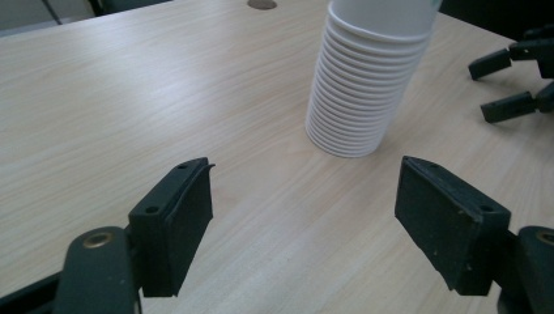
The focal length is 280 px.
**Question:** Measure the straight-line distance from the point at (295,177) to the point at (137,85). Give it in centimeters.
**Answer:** approximately 19 centimeters

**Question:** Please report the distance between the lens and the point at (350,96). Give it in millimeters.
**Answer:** approximately 205 millimeters

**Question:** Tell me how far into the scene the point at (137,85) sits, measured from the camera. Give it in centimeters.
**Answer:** approximately 29 centimeters

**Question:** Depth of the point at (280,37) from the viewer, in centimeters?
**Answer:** approximately 39 centimeters

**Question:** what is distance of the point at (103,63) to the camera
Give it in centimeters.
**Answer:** approximately 31 centimeters

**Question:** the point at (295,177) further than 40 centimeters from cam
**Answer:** no

